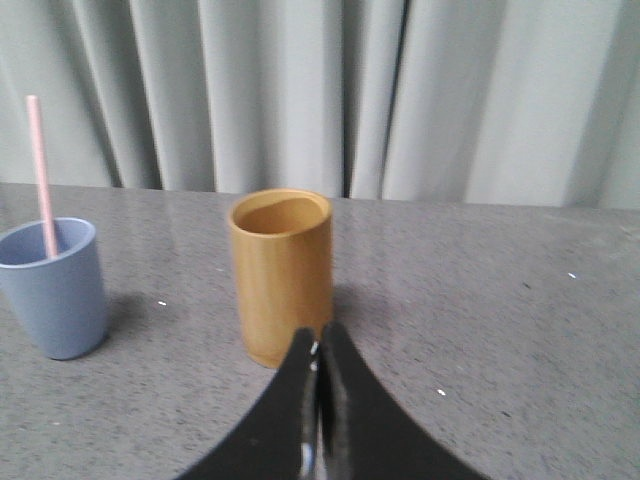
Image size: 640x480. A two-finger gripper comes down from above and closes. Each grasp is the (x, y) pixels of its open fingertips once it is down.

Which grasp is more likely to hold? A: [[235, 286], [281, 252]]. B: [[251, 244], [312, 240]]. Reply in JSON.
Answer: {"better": "A", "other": "too_narrow"}

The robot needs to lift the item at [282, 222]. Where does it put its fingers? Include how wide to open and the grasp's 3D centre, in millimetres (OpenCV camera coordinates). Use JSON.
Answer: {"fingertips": [[223, 246], [338, 238]], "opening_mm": 90, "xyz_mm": [-27, 11, 385]}

